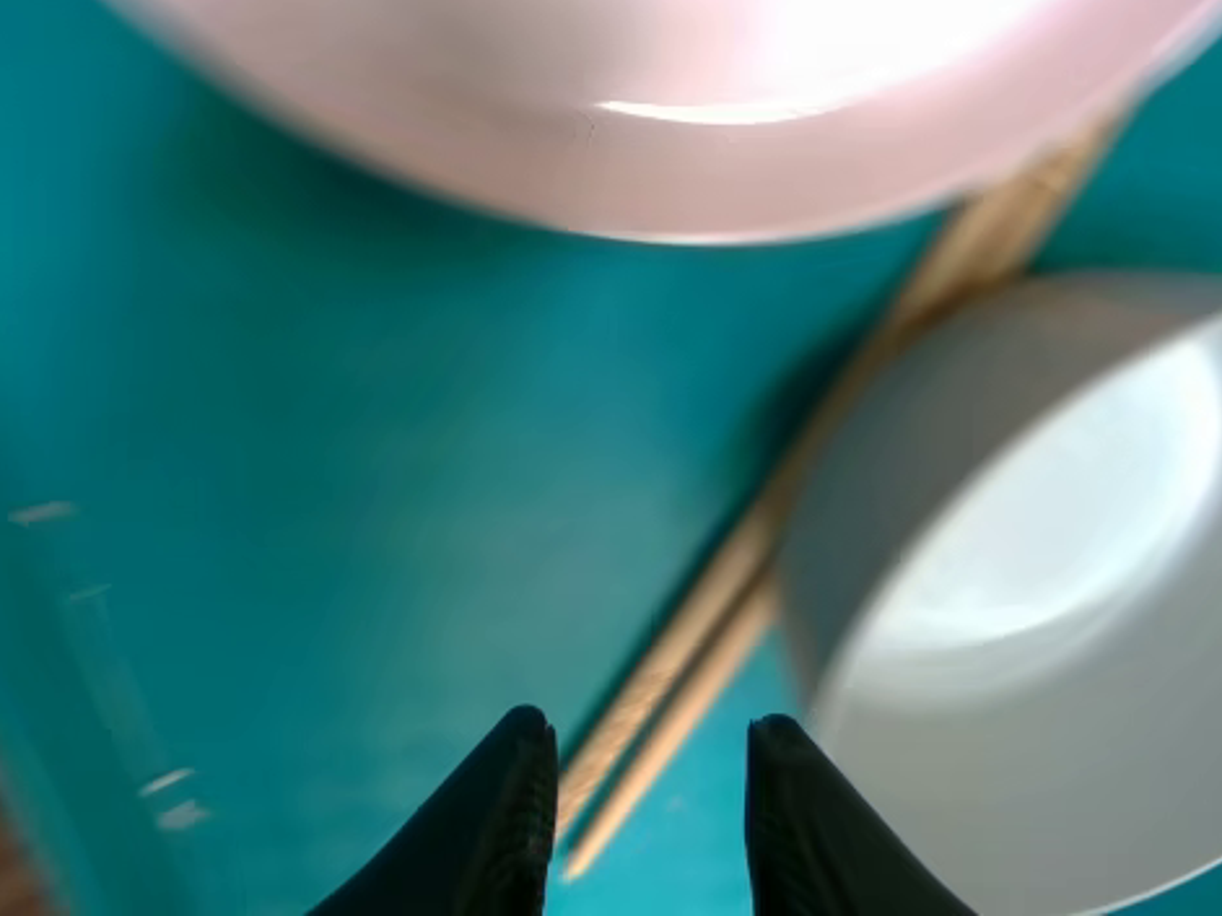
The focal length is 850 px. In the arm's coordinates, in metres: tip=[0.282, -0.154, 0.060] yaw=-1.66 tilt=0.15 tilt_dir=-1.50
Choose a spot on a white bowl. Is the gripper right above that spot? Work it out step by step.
White bowl: pixel (1132, 543)
Where the gripper would land: (597, 487)
Offset right in the image: about 0.112 m
Offset up in the image: about -0.018 m
Image right, in the arm's axes = (cos(yaw), sin(yaw)) = (cos(-1.66), sin(-1.66)) = (-0.089, -0.996)
Image up, in the arm's axes = (-sin(yaw), cos(yaw)) = (0.996, -0.089)
Move = offset right * image right + offset up * image up = 0.112 * (-0.089, -0.996) + (-0.018) * (0.996, -0.089) = (-0.028, -0.110) m
Target = tip + move = (0.282, -0.154) + (-0.028, -0.110) = (0.254, -0.264) m
Distance to move = sqrt((-0.028)^2 + (-0.110)^2) = 0.114 m
Lined up (within 0.02 m)? 0.114 >= 0.02, so no
